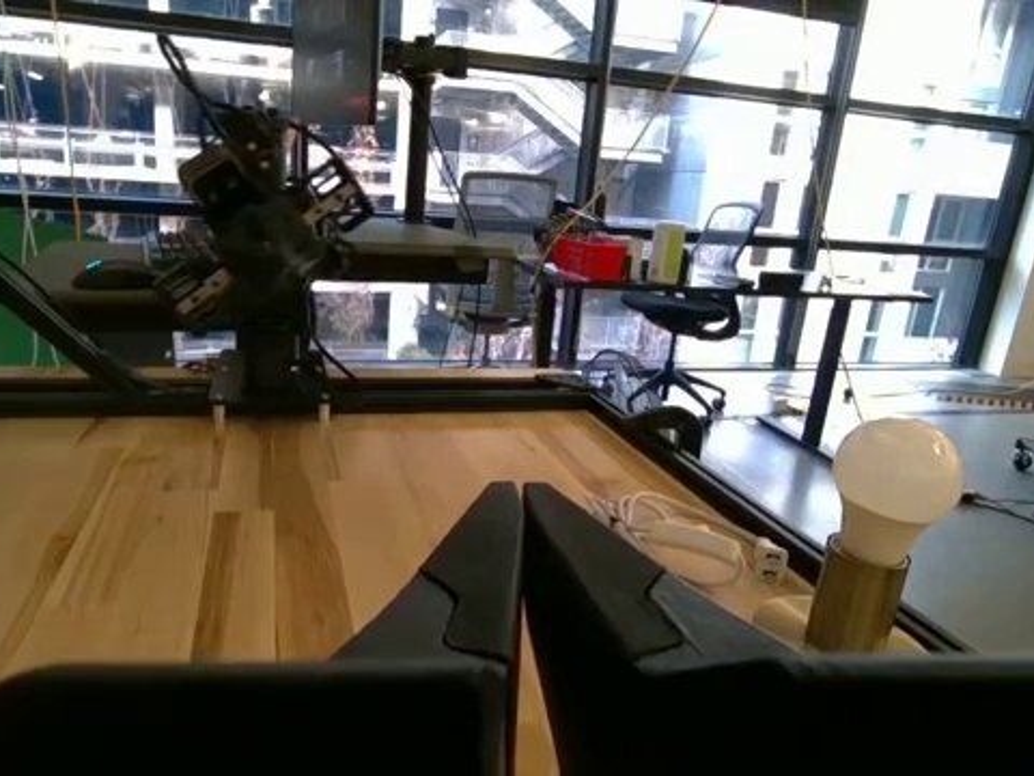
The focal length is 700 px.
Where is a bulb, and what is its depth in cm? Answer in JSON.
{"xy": [901, 475], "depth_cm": 33.9}
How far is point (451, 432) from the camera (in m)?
0.74
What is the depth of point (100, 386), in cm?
73.7
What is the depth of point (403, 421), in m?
0.76
